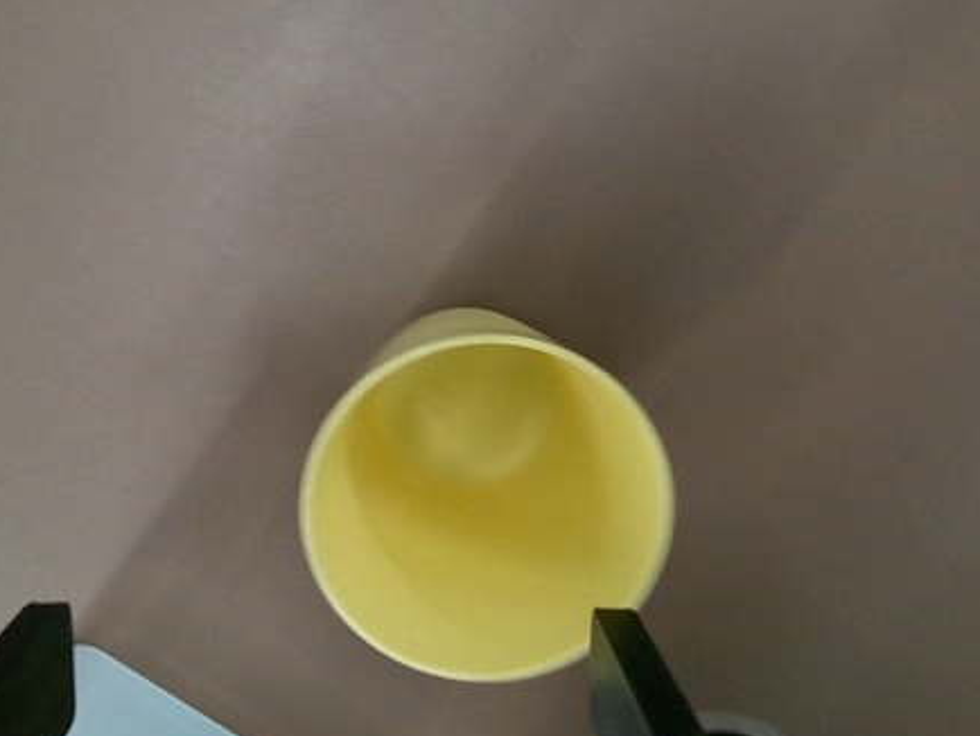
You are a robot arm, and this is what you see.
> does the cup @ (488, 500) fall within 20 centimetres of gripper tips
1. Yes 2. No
1
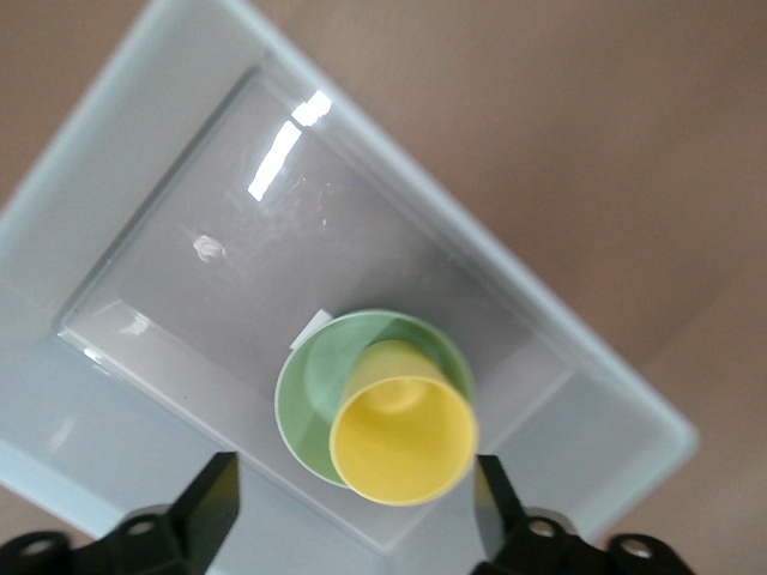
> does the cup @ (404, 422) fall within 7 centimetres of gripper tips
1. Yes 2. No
2
